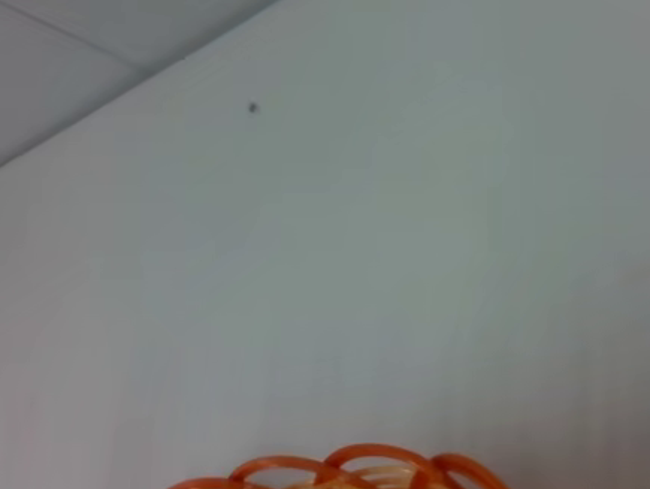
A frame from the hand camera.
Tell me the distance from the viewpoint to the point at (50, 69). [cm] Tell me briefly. That's 55.7 centimeters.
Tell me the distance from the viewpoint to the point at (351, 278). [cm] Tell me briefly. That's 35.8 centimeters.
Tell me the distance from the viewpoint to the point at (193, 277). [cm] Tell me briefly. That's 44.9 centimeters.
